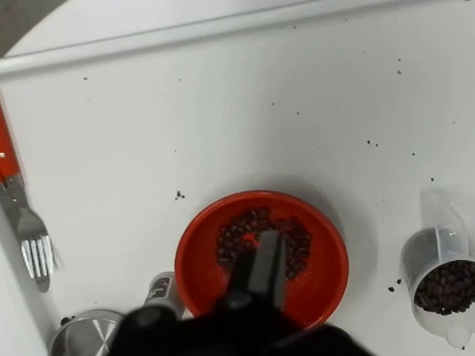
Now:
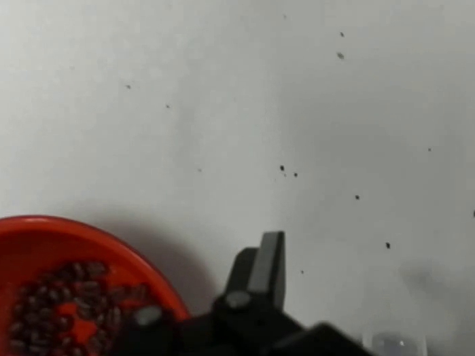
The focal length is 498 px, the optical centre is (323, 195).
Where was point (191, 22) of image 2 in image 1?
[308, 61]
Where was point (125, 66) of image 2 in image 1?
[270, 92]
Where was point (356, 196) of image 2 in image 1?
[412, 153]
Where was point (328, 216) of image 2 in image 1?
[396, 166]
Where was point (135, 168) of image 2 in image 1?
[280, 151]
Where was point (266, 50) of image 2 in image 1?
[354, 74]
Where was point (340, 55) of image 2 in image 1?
[398, 72]
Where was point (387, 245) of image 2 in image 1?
[432, 179]
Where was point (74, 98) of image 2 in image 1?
[240, 114]
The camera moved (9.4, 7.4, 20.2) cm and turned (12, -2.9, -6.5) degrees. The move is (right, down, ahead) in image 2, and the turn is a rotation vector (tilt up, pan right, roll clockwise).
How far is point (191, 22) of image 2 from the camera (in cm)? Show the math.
In image 1: (308, 61)
Lens distortion: small
With the camera's turn undone = (308, 61) rotated by (-12, 2.9, 6.5) degrees = (342, 169)
Parallax in x = 342 − 191 = 151 px
Pixels from centre = 342 − 323 = 19 px
Depth = (focal length × move right − pixels from centre × move ahead) / parallax = (498 × 9.4 − 19 × 20.2) / 151 = (4681.2 − 383.8) / 151 = 4297.4 / 151 = 28.5 cm
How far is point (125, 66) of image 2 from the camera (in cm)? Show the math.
In image 1: (270, 92)
Lens distortion: small
With the camera's turn undone = (270, 92) rotated by (-12, 2.9, 6.5) degrees = (302, 194)
Parallax in x = 302 − 125 = 177 px
Pixels from centre = 302 − 323 = -21 px
Depth = (focal length × move right − pixels from centre × move ahead) / parallax = (498 × 9.4 − (-21) × 20.2) / 177 = (4681.2 − (-424.2)) / 177 = 5105.4 / 177 = 28.8 cm
